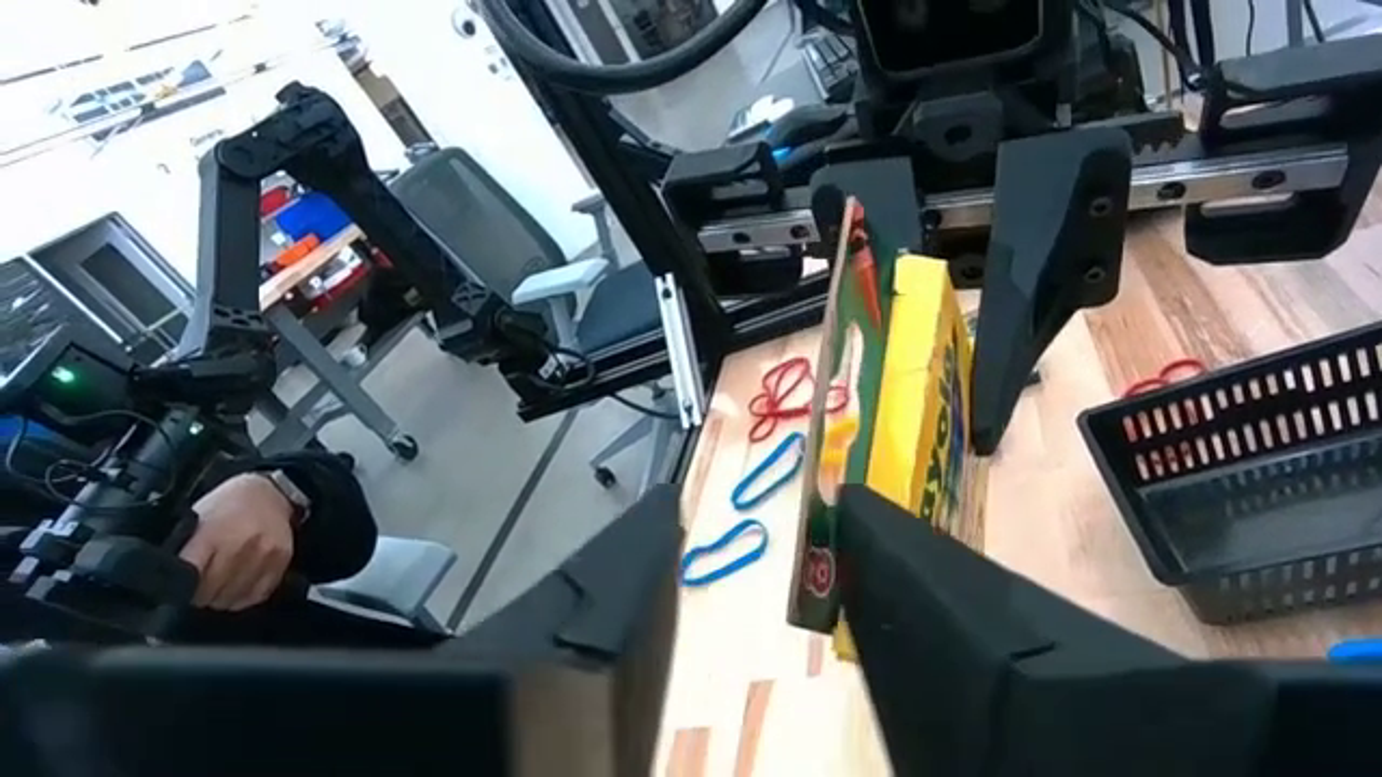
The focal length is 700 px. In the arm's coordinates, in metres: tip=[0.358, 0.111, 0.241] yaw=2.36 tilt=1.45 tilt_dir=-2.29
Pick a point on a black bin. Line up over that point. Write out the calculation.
Black bin: pixel (1240, 452)
Where the gripper would land: below the picture
Offset right in the picture ≈ 0.169 m
Offset up in the picture ≈ 0.202 m
Picture right, in the arm's axes = (cos(yaw), sin(yaw)) = (cos(2.36), sin(2.36)) = (-0.710, 0.704)
Picture up, in the arm's axes = (-sin(yaw), cos(yaw)) = (-0.704, -0.710)
Move = offset right × picture right + offset up × picture up = 0.169 × (-0.710, 0.704) + 0.202 × (-0.704, -0.710) = (-0.262, -0.024) m
Goal = tip + move = (0.358, 0.111) + (-0.262, -0.024) = (0.096, 0.087) m
Length of the move = √((-0.262)² + (-0.024)²) = 0.263 m
Lined up to begin with (within 0.02 m)? 0.263 ≥ 0.02, so no
